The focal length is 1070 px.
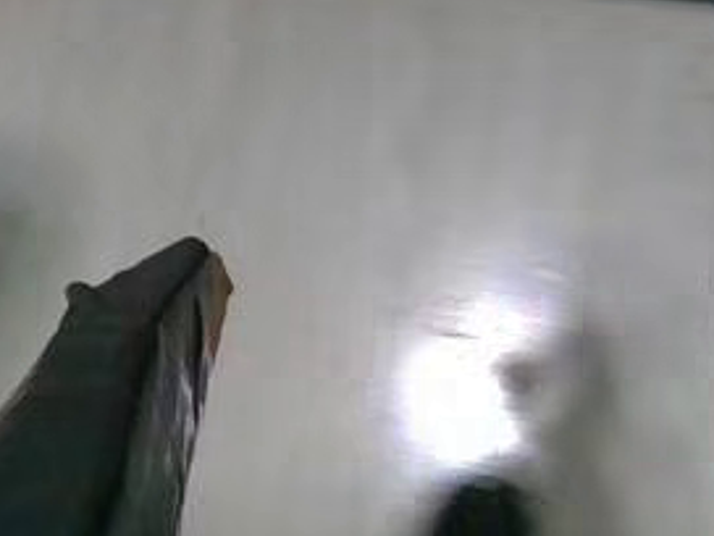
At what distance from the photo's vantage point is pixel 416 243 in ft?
2.150

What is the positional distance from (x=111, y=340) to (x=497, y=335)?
572mm

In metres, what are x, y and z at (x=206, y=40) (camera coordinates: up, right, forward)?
(0.148, -0.098, 0.687)

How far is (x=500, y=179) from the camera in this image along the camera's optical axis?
0.651 m

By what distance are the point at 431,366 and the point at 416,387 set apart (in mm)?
16

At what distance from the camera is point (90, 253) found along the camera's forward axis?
2.258 feet

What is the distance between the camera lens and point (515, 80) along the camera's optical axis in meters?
0.654

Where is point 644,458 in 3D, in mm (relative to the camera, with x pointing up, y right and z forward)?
(-109, 166, 626)

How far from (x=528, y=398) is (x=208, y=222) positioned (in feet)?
0.735

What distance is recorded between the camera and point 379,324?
2.148ft

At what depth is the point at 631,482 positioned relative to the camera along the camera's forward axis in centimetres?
62.5

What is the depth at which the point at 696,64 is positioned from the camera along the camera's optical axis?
64.0 centimetres

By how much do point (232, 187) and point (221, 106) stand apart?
0.054 meters

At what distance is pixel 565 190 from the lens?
0.645 m

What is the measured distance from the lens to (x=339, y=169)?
66.5 cm

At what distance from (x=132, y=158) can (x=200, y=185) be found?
0.165 ft

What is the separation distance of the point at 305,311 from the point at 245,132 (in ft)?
0.394

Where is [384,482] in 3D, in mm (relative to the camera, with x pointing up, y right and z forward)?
(-125, 17, 644)
